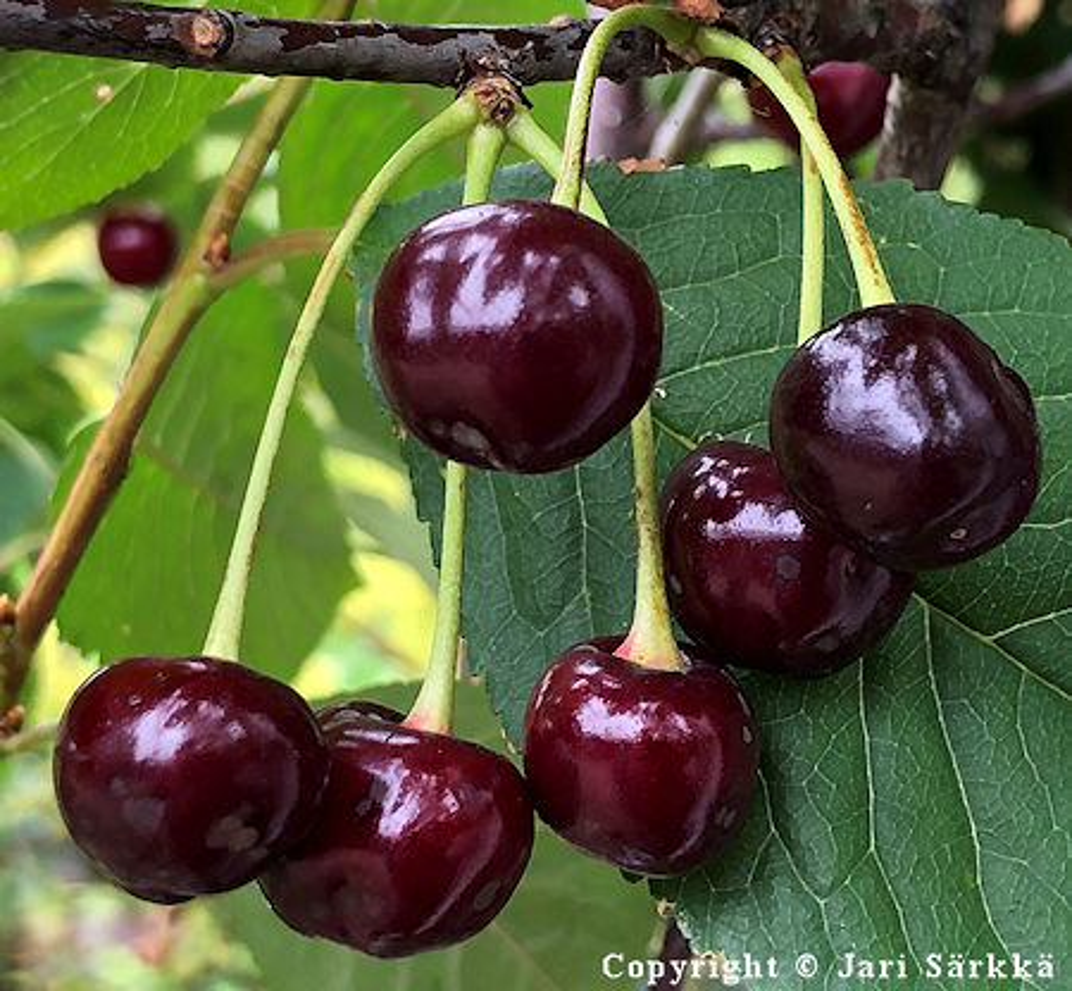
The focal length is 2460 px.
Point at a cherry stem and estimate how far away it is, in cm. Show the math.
Location: (453, 503)
Opposite edges: (434, 732), (482, 122)
Size in the image = sqrt((482 - 434)^2 + (732 - 122)^2) = 612 px
Actual size: about 4.6 cm
Distance = focal length * actual size / size in the image = 2460 * 4.6 / 612 = 18.5 cm
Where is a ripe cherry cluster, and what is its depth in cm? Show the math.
Location: (599, 715)
Opposite edges: (127, 887), (970, 337)
Size in the image = sqrt((970 - 127)^2 + (887 - 337)^2) = 1007 px
Actual size: about 7.0 cm
Distance = focal length * actual size / size in the image = 2460 * 7.0 / 1007 = 17.1 cm
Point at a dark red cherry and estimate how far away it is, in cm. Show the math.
Location: (515, 334)
Opposite edges: (372, 322), (661, 346)
Size in the image = sqrt((661 - 372)^2 + (346 - 322)^2) = 290 px
Actual size: about 1.9 cm
Distance = focal length * actual size / size in the image = 2460 * 1.9 / 290 = 16.1 cm
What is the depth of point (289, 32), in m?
0.182
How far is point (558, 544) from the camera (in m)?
0.209
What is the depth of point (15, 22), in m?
0.174
